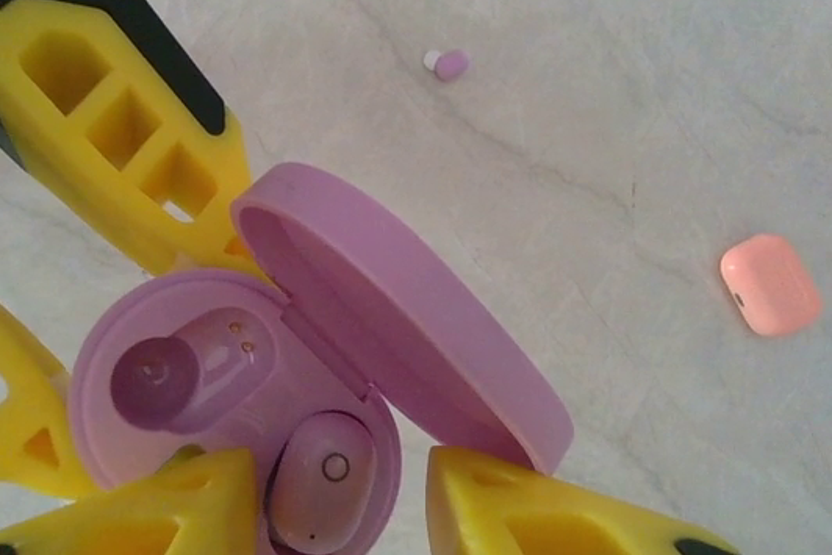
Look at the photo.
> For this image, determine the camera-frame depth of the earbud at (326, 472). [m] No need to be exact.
0.09 m
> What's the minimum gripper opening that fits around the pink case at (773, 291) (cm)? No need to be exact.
4 cm
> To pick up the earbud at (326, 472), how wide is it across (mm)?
16 mm
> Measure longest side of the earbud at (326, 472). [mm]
22 mm
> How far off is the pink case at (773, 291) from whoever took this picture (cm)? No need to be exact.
37 cm
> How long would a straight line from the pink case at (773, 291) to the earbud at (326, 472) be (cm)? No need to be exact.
38 cm
